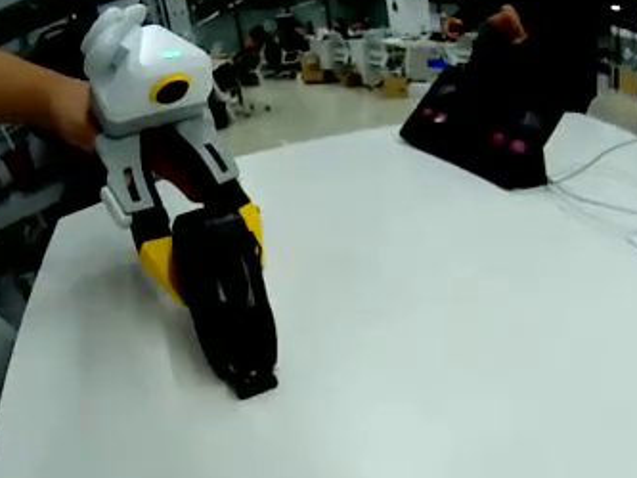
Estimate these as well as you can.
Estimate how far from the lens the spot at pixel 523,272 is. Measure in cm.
Around 27.8 centimetres
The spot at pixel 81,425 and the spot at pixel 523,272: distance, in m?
Around 0.321 metres
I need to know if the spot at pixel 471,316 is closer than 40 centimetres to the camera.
Yes
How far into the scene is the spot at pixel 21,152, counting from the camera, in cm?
Around 98.3 centimetres
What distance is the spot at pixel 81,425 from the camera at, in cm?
Around 19.4 centimetres
